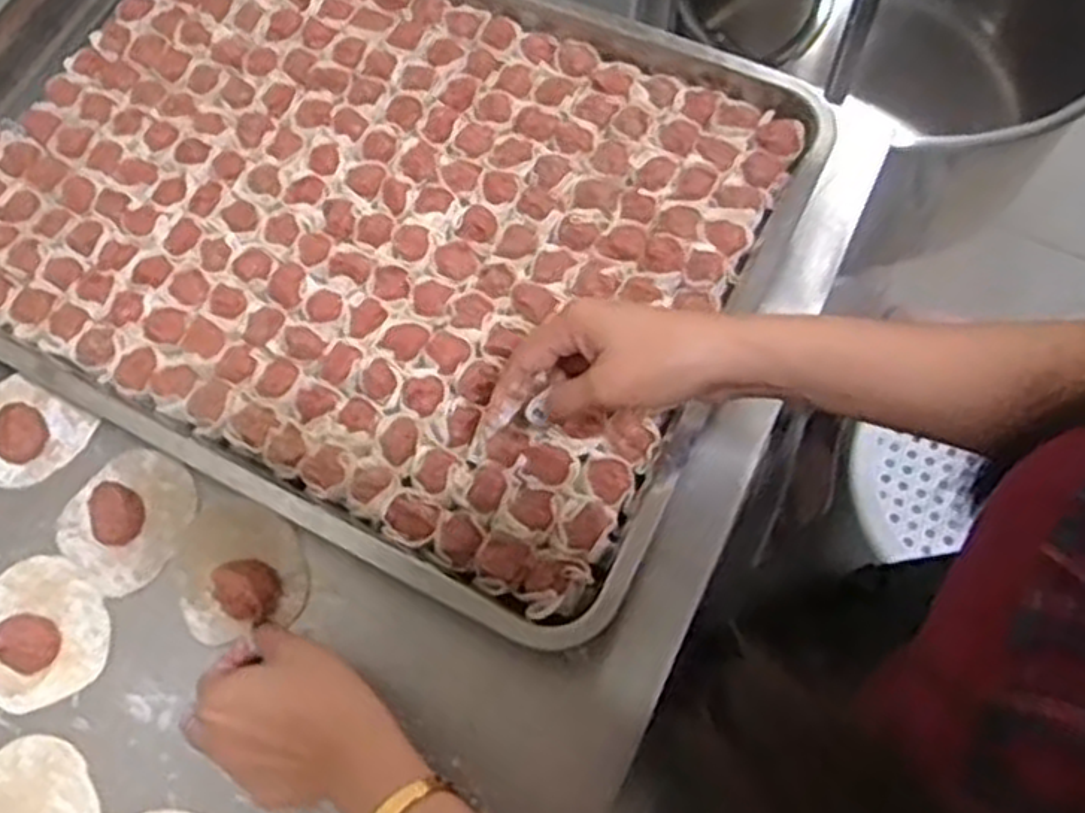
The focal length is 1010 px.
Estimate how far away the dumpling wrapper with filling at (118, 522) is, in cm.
61.5
